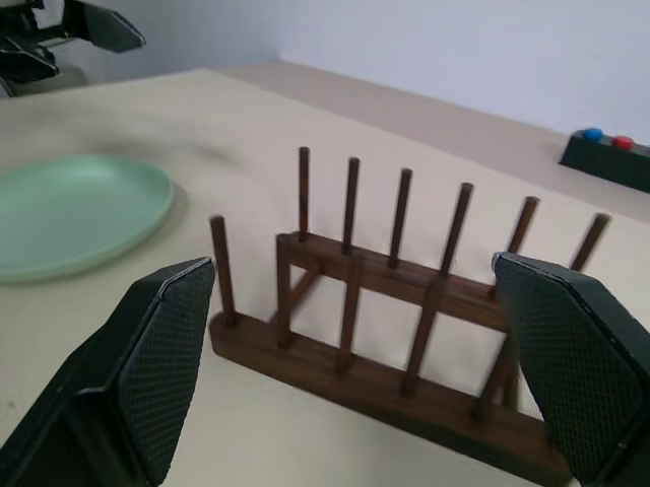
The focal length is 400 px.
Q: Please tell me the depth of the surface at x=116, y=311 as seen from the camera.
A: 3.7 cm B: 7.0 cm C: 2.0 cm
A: B: 7.0 cm
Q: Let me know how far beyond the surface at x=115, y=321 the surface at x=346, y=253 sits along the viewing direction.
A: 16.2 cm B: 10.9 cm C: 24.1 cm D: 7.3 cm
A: C: 24.1 cm
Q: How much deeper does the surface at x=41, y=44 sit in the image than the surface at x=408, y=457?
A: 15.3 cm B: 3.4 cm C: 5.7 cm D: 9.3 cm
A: D: 9.3 cm
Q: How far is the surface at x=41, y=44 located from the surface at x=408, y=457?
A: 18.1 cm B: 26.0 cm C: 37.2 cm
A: C: 37.2 cm
